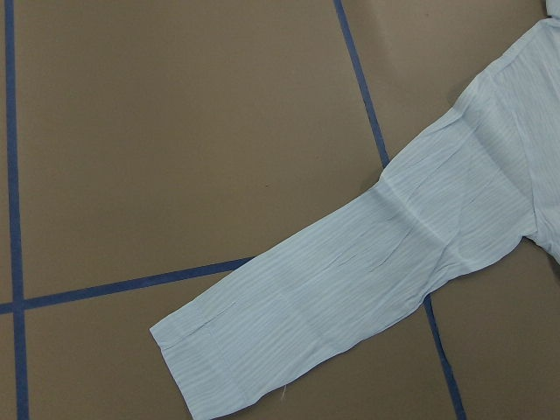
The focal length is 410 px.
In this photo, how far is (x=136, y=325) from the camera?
1.290 ft

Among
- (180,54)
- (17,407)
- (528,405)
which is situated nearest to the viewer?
(17,407)

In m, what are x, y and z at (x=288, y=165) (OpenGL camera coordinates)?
(0.009, 0.053, -0.460)

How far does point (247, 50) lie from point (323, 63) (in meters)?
0.10

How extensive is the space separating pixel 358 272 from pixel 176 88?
11.53 inches

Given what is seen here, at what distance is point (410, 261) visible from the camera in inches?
17.37

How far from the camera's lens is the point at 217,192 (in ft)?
1.45

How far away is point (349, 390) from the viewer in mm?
398

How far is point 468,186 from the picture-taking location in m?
0.48

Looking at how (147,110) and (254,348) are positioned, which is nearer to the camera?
(254,348)

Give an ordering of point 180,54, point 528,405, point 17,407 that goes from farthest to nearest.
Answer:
point 180,54 > point 528,405 > point 17,407

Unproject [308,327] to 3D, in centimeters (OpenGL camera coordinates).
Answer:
(2.8, -11.6, -40.8)

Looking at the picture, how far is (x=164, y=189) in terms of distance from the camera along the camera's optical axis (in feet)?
1.43

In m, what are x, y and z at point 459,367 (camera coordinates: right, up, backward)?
(0.183, -0.159, -0.415)

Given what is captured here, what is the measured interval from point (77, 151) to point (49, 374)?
0.22m

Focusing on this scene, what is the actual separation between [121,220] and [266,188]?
6.13 inches

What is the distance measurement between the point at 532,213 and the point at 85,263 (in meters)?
0.50

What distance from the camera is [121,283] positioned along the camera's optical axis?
403 mm

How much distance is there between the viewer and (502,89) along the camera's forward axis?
0.52 metres

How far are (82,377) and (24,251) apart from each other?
0.14 m

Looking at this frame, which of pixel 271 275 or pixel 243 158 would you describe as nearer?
pixel 271 275

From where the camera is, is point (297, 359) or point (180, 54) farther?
point (180, 54)

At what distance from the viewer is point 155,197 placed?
43.2 centimetres
